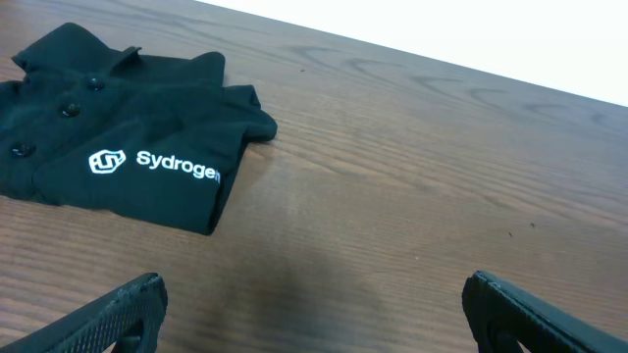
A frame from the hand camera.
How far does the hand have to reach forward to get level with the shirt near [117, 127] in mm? Still 165 mm.
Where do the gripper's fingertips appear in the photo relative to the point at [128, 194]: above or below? The gripper's fingertips appear below the point at [128, 194] in the photo.
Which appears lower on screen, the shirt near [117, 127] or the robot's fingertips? The robot's fingertips are lower in the camera image.
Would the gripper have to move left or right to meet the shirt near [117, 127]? I'd say left.
